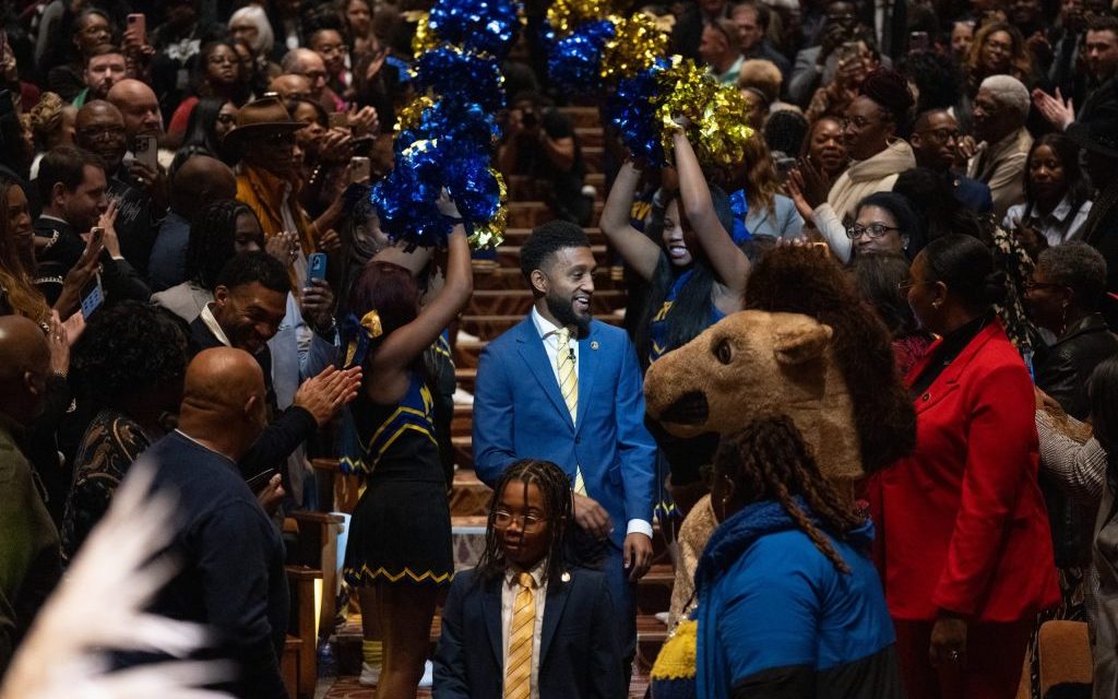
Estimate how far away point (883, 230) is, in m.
11.94
